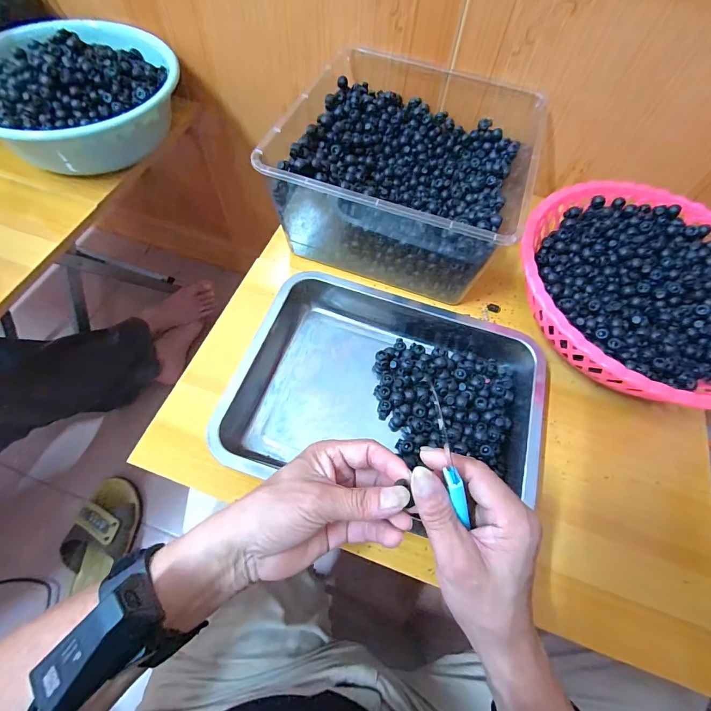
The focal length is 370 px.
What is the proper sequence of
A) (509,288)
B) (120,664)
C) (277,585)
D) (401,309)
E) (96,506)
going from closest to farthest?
(120,664), (277,585), (401,309), (509,288), (96,506)

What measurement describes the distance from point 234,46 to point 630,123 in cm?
59.1

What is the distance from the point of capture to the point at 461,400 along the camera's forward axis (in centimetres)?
39.9

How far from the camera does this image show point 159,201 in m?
1.073

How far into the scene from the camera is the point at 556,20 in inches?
17.26

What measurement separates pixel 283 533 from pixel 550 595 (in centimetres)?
27.4

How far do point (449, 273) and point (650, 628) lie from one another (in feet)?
1.303

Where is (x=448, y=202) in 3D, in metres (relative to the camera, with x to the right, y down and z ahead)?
(0.128, -0.211, 0.513)

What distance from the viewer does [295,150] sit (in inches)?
17.80

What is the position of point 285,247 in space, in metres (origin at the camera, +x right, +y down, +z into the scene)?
(-0.099, -0.152, 0.526)

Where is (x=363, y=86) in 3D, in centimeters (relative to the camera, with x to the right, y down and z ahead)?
(1.2, -39.7, 54.8)

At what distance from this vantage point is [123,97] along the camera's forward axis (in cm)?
53.7

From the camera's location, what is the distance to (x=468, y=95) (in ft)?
1.746

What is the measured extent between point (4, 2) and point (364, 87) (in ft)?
1.959

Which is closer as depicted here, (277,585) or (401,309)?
(277,585)

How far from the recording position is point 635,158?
0.524 metres

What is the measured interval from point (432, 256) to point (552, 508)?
298mm

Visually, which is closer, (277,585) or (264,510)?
(264,510)

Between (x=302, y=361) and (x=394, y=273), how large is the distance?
16.4cm

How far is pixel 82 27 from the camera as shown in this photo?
21.63 inches

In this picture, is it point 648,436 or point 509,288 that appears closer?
point 648,436

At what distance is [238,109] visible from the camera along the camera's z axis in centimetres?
66.6

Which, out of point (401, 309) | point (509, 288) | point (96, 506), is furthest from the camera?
point (96, 506)
